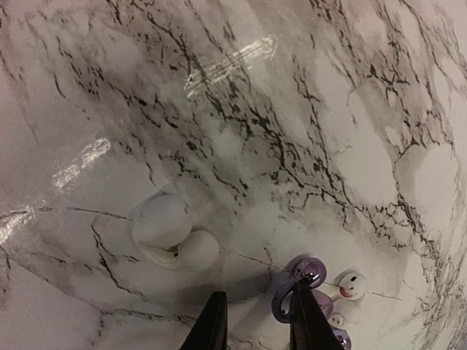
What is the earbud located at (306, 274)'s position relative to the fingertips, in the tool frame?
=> Right 2.3 cm, up 0.1 cm and forward 1.3 cm
